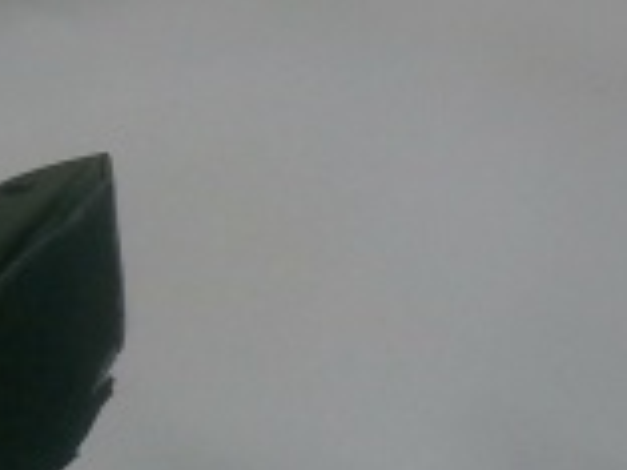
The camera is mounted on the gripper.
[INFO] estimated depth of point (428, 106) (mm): 345
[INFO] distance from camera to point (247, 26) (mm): 410
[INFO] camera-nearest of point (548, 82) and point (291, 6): point (548, 82)
